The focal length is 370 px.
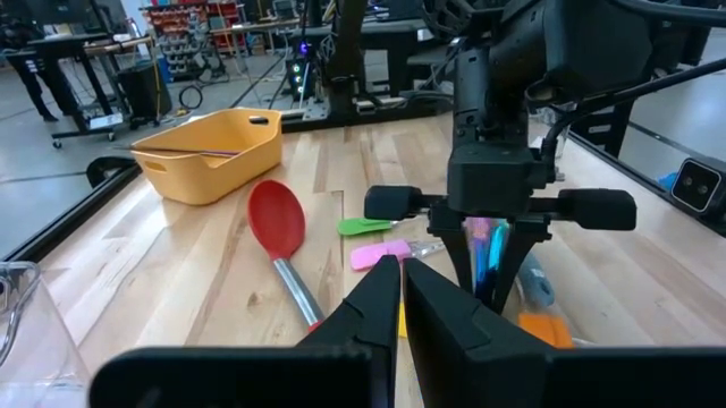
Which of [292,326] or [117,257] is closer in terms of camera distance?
[292,326]

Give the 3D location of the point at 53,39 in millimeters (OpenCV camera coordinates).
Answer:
(-2379, -1282, 2770)

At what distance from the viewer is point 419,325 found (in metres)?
0.08

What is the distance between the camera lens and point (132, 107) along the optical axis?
3211 mm

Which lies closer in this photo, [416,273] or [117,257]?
[416,273]

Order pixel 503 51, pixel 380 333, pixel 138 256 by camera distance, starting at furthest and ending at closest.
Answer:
pixel 138 256, pixel 503 51, pixel 380 333

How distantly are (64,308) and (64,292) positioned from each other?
26 millimetres

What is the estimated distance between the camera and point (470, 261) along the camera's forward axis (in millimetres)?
262

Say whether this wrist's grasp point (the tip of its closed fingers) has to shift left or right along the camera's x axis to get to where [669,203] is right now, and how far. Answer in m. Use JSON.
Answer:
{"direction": "right", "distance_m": 0.310}

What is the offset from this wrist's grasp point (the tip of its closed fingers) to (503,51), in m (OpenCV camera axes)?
(0.073, -0.113, 0.111)

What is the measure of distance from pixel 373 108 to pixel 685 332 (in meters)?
0.61

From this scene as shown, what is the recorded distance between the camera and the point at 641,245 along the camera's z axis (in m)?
0.33

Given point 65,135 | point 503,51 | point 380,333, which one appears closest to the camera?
point 380,333

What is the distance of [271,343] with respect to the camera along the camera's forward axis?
266 mm

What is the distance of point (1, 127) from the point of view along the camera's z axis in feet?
11.77

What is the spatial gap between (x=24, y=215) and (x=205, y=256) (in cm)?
256.6

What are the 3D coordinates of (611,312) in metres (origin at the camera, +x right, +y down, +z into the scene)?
(0.187, 0.080, 0.277)

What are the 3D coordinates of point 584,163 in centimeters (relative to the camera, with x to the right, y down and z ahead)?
(28.6, -5.7, 47.6)

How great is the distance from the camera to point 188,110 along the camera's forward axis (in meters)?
3.26

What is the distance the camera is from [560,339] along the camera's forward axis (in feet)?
0.76

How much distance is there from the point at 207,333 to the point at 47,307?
10.7 cm

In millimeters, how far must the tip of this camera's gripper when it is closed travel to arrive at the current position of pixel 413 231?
281

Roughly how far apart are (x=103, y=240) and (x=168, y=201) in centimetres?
7.9

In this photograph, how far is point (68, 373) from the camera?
261 millimetres

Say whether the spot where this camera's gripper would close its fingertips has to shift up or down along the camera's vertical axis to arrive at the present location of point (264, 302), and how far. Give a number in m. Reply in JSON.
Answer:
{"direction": "down", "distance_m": 0.056}

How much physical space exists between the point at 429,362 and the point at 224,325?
0.789ft

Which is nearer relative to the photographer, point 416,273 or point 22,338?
point 416,273
